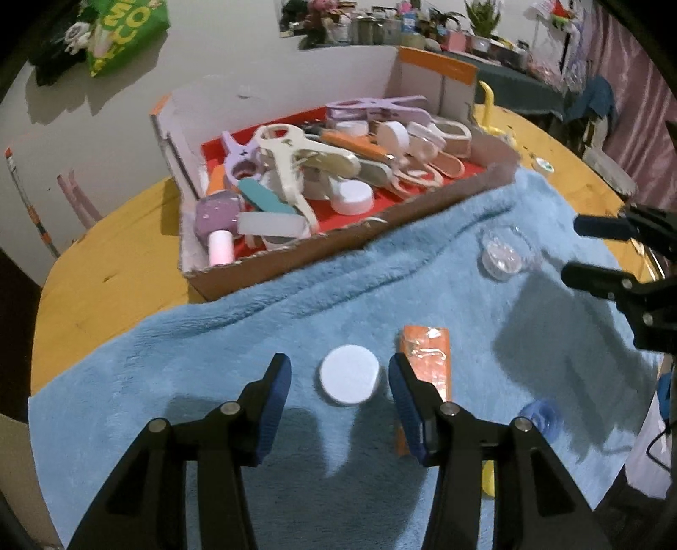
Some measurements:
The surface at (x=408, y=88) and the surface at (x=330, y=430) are 0.36 meters apart.
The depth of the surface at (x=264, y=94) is 0.21 meters.
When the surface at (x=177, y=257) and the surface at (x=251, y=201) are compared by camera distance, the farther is the surface at (x=177, y=257).
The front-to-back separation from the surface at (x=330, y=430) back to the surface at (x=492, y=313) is 0.03 meters.
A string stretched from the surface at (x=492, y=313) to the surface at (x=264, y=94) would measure 0.30 meters.
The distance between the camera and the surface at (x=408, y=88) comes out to 0.24 meters.
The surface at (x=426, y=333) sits 0.14 meters from the camera.
